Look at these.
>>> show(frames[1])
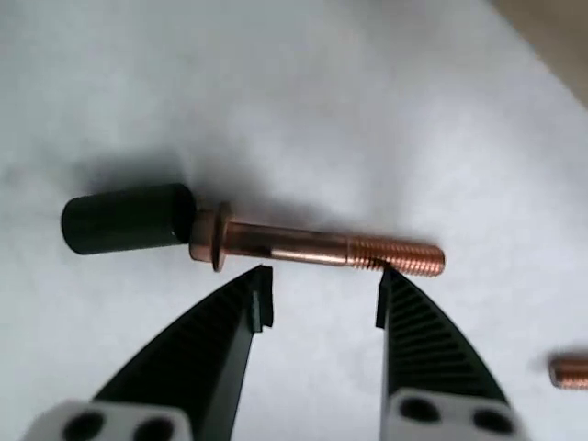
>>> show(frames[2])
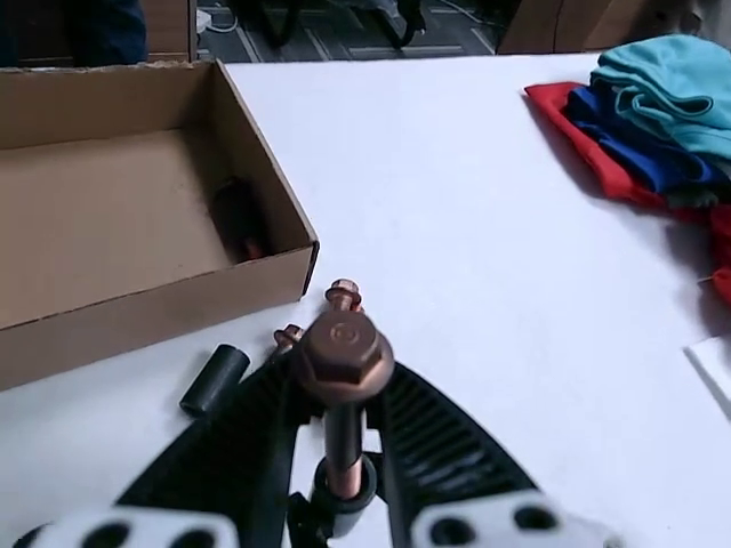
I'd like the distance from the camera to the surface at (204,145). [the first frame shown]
11.0 centimetres.
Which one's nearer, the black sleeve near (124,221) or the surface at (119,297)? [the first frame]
The black sleeve near (124,221).
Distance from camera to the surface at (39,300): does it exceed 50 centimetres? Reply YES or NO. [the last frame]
NO.
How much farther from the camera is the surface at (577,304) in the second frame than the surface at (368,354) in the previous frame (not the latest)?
20.5 centimetres.
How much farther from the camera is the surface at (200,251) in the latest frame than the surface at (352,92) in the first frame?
19.3 centimetres.
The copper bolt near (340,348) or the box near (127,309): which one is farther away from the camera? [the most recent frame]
The box.
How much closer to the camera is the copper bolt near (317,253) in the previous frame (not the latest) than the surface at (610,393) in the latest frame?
19.0 centimetres.
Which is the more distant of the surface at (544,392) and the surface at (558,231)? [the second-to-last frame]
The surface at (544,392).
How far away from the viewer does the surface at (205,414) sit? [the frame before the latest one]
7.7 centimetres.
